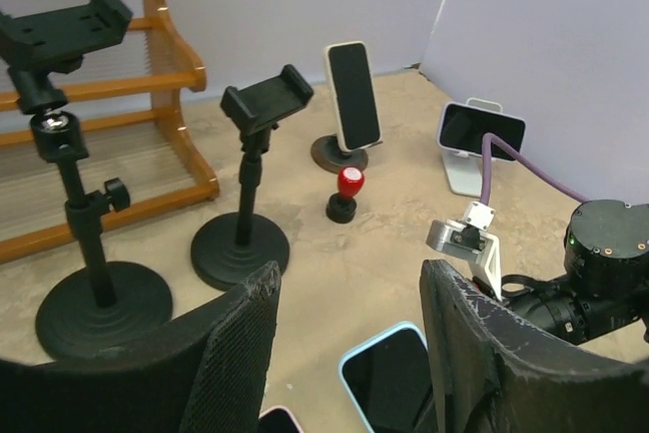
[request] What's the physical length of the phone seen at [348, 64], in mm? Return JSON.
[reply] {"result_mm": 149}
